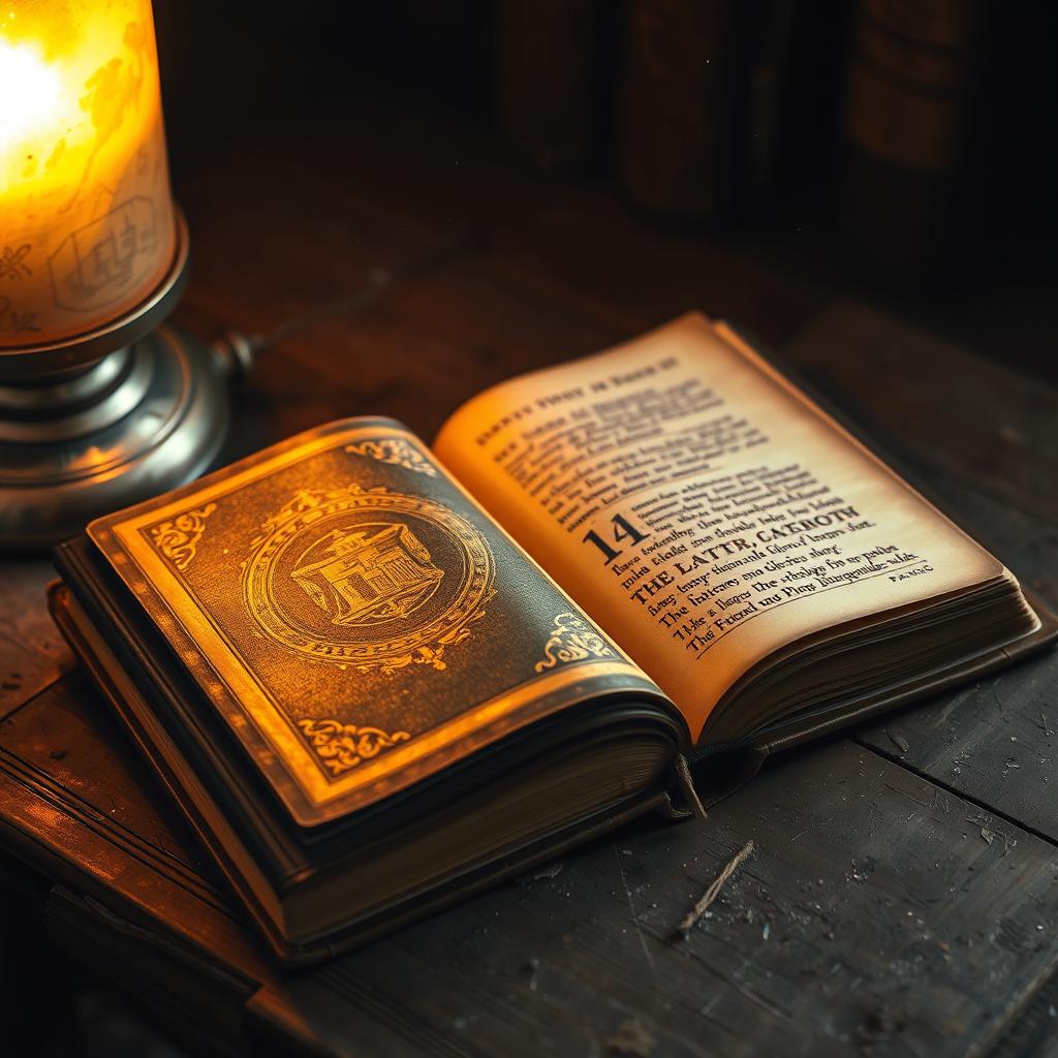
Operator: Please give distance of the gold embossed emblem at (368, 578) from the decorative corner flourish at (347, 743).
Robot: 2.9 inches
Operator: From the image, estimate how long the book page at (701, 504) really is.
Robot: 7.6 inches
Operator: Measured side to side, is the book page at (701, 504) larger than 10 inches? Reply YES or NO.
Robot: NO
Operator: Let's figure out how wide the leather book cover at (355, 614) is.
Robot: 4.9 inches
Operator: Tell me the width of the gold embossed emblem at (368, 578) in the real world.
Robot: 3.2 inches
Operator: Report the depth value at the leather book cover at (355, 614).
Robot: 28.6 inches
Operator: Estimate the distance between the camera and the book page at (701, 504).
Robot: 31.0 inches
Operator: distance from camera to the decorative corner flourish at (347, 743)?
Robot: 26.8 inches
